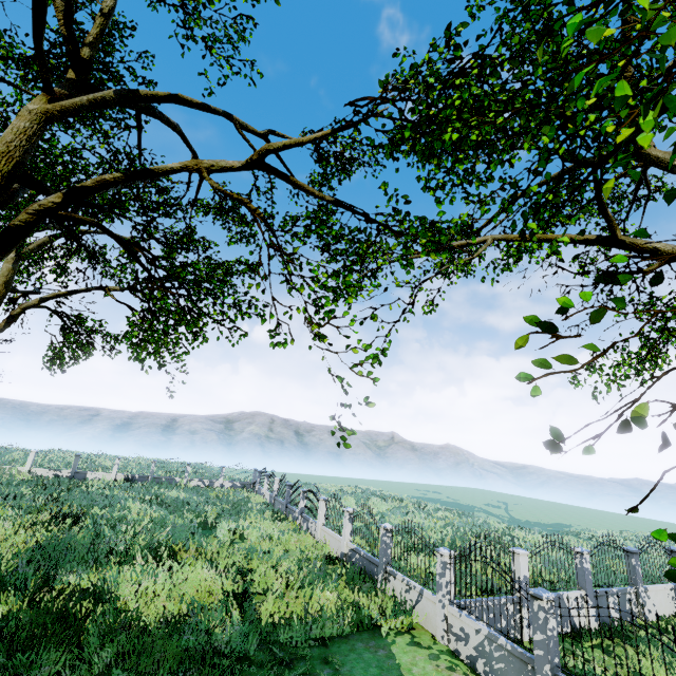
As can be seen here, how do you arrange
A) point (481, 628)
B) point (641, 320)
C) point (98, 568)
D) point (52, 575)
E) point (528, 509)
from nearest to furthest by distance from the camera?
point (481, 628)
point (52, 575)
point (98, 568)
point (641, 320)
point (528, 509)

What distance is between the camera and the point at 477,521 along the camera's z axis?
30.8 metres

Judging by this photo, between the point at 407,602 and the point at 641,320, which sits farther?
the point at 641,320

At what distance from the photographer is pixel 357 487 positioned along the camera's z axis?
48469mm

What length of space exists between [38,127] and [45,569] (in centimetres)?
1272

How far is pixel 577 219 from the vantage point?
197 inches

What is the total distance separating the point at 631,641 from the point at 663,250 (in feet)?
45.0

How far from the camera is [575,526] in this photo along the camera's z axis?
37312mm

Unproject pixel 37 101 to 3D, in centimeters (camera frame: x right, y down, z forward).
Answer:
(-838, -658, 942)

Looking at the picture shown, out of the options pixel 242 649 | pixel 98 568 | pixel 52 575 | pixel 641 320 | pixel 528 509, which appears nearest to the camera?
pixel 242 649

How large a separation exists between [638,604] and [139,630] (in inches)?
683

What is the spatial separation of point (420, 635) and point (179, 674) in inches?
258

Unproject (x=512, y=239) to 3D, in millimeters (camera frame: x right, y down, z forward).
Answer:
(8485, -4794, 16406)

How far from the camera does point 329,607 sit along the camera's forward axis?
992 cm

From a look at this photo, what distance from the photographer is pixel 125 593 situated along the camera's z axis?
9.64m

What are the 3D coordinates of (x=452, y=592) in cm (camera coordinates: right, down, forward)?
(333, 739, 984)

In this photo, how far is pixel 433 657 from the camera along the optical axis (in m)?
8.70

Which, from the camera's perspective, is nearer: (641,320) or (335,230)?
(335,230)

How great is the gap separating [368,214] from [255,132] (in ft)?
30.3

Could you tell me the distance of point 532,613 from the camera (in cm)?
743

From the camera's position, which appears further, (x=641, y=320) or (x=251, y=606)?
(x=641, y=320)

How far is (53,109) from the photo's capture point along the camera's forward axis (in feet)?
31.1

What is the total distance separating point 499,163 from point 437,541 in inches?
828
